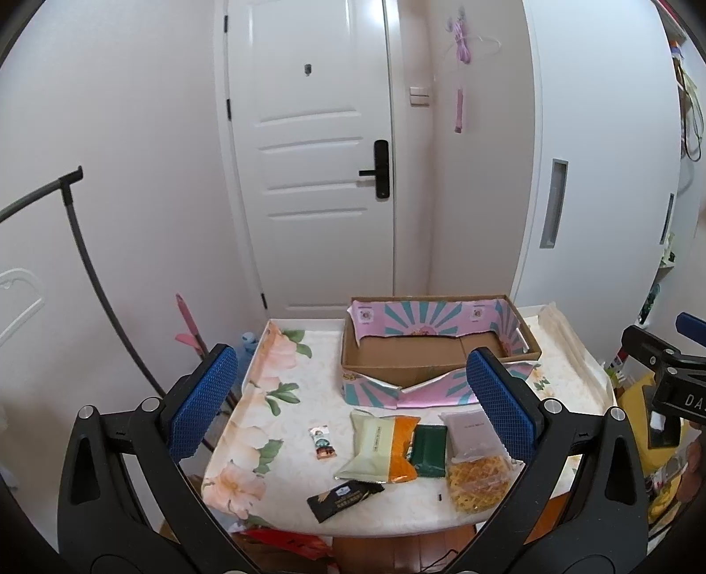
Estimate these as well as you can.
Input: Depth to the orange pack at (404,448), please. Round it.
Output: Approximately 0.32 m.
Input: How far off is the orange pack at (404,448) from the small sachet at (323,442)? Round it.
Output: Roughly 0.12 m.
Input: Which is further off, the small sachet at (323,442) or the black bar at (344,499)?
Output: I'd go with the small sachet.
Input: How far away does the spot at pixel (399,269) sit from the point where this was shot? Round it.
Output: The camera is 1.43 m from the spot at pixel (399,269).
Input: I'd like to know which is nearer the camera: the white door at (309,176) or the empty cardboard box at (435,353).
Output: the empty cardboard box
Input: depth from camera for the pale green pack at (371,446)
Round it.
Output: Somewhere near 0.31 m.
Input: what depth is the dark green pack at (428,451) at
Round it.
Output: 0.33 m or so.
